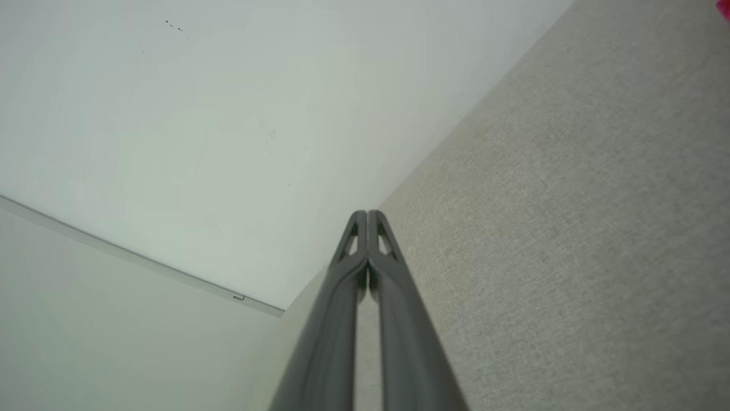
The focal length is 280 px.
Q: distance camera the spot at pixel x=532, y=359
[A] 16.8 centimeters
[B] 29.3 centimeters
A: A
Q: Between the spot at pixel x=411, y=231 and the spot at pixel x=259, y=233, what's the distance?
[A] 125.1 centimeters
[B] 59.2 centimeters
A: B
Q: what is distance of the spot at pixel x=193, y=378 to the camera
[A] 38.0 centimeters
[B] 170.6 centimeters
[C] 80.6 centimeters
[D] 18.0 centimeters
A: C
Q: How far does the spot at pixel x=259, y=233 lie from the point of view of this shot?
[A] 40.1 centimeters
[B] 81.7 centimeters
A: B
